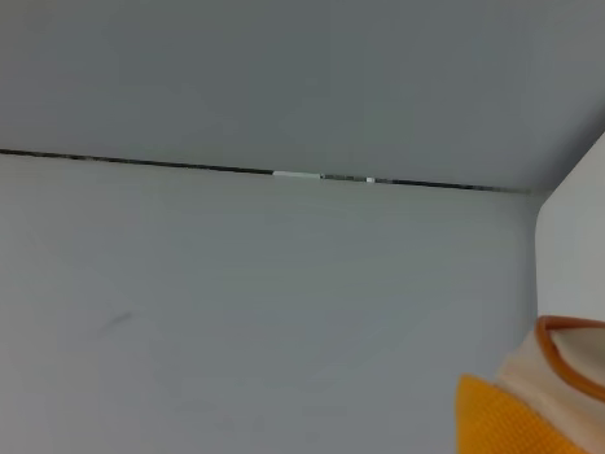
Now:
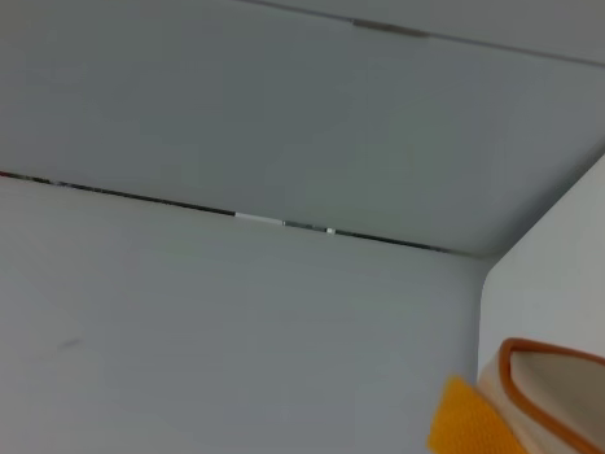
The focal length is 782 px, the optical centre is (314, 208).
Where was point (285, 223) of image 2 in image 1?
[324, 177]
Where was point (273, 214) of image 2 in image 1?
[309, 169]
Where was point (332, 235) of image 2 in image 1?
[373, 184]
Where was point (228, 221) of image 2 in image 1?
[266, 180]
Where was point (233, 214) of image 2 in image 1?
[271, 173]
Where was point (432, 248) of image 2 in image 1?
[478, 189]
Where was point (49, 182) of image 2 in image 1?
[83, 158]
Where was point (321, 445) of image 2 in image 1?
[381, 399]
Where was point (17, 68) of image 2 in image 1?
[31, 39]
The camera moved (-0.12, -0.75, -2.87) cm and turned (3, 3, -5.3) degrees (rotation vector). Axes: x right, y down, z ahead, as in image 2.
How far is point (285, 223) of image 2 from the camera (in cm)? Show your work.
Match in image 1: (324, 177)
Lens distortion: small
With the camera's turn undone = (324, 177) rotated by (-3, -3, 5.3) degrees = (284, 217)
Parallax in y = 217 - 223 = -6 px, too small to triangulate
Depth ≈ 88.7 cm
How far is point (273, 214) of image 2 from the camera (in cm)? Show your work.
Match in image 1: (309, 169)
Lens distortion: small
With the camera's turn undone = (309, 169) rotated by (-3, -3, 5.3) degrees = (270, 208)
Parallax in y = 208 - 214 = -6 px, too small to triangulate
Depth ≈ 86.6 cm
